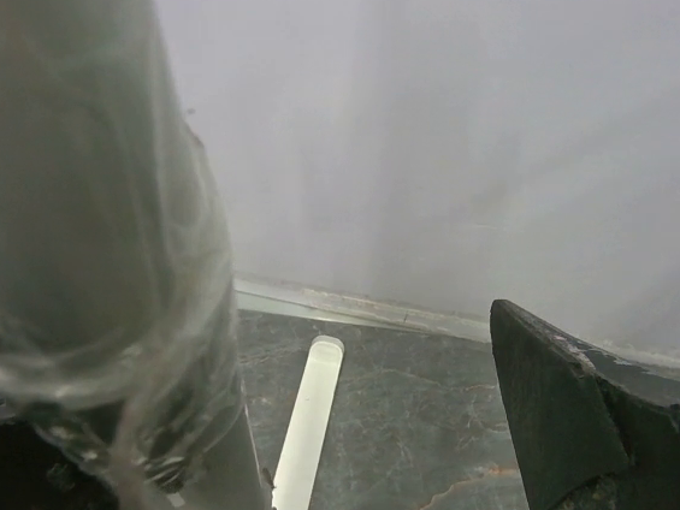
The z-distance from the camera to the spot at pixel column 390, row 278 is 16.6 in.
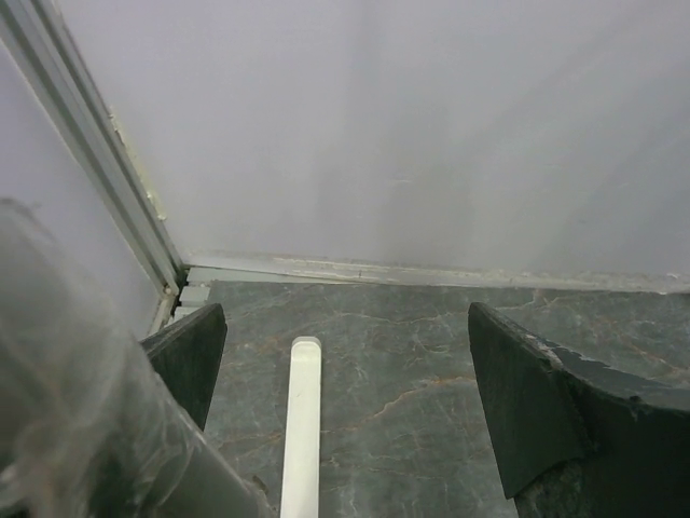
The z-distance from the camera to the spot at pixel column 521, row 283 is 18.8 in.
